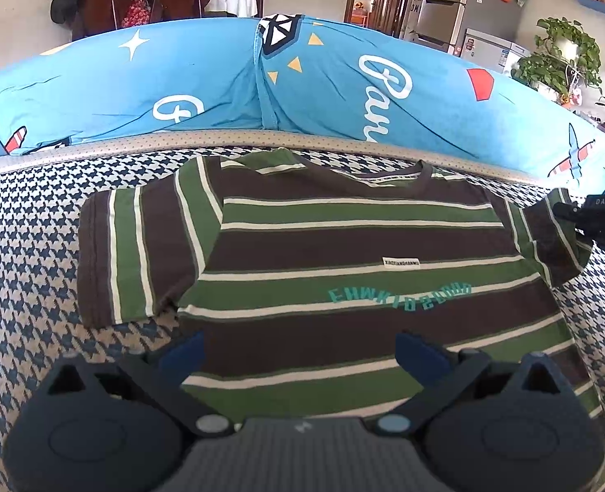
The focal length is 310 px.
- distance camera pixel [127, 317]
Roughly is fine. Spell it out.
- Twenty centimetres
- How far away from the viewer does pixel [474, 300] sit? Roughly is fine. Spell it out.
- Twenty-five centimetres
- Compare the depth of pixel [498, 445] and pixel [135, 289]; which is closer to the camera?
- Pixel [498, 445]
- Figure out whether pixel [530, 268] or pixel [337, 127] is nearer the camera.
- Pixel [530, 268]
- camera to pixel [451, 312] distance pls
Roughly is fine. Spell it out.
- Twenty-four centimetres
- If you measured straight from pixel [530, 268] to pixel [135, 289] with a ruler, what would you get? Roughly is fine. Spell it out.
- Thirty-nine centimetres
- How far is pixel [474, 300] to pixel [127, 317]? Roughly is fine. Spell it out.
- Thirty centimetres
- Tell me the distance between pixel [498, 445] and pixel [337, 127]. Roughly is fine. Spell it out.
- Forty-two centimetres
